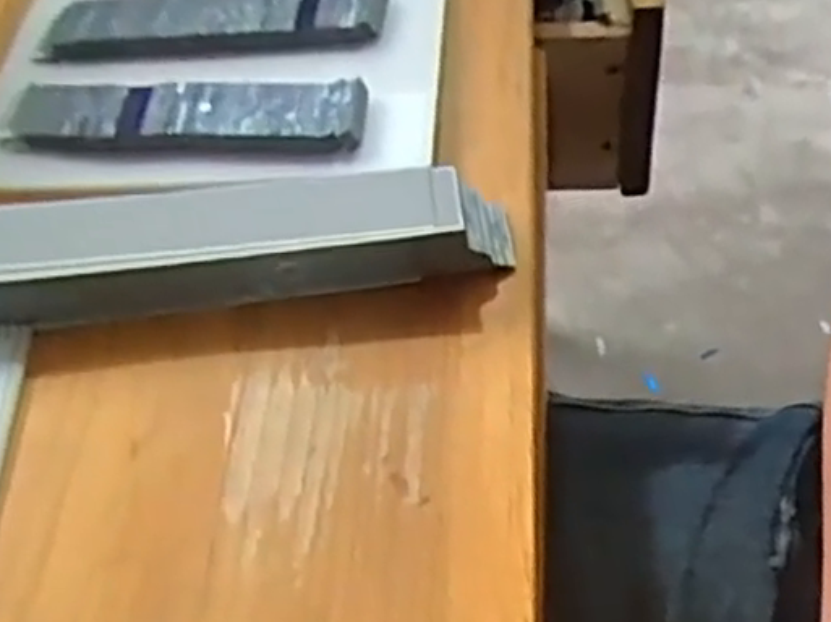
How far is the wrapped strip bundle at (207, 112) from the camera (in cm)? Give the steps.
Endpoints: (7, 124), (365, 116)
Actual size ≈ 11.8 cm
Size in the image = √((365 - 7)² + (124 - 116)²) = 358 px
Focal length ≈ 1120 px
Distance = focal length · actual size / size in the image = 1120 · 11.8 / 358 = 36.9 cm
